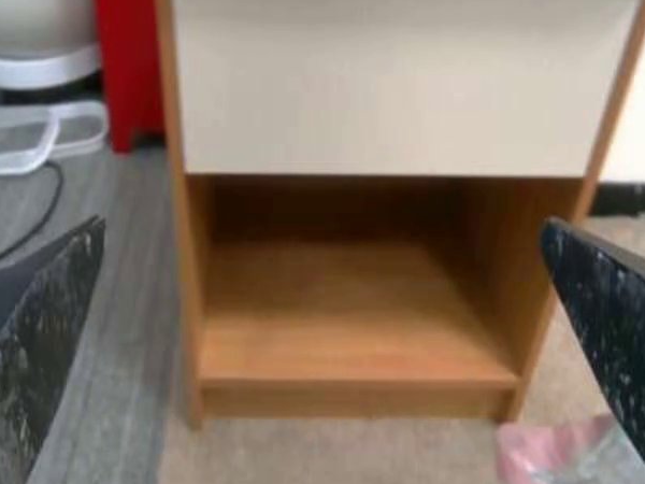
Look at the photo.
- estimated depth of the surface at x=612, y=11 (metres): 0.42
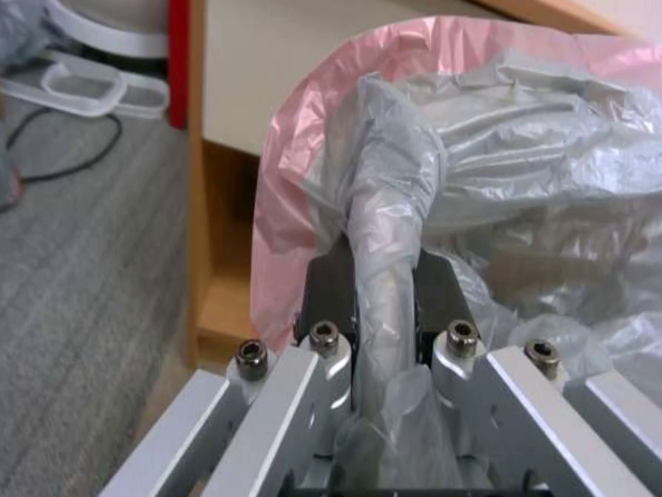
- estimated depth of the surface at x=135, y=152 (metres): 0.76
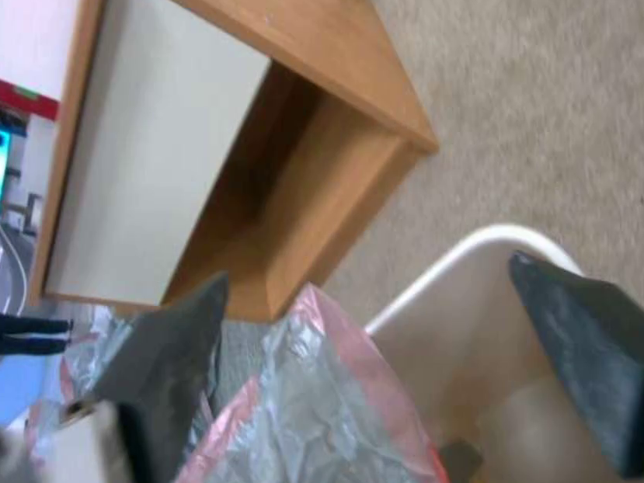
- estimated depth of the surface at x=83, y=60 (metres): 0.34
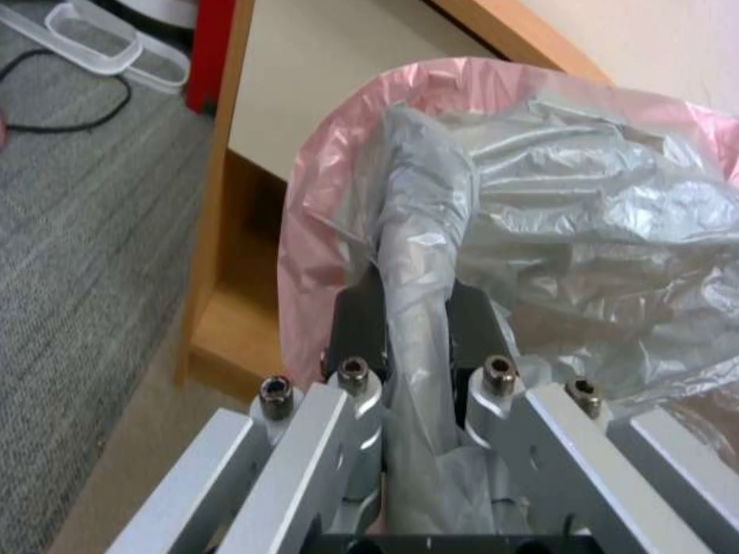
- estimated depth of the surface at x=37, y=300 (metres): 0.46
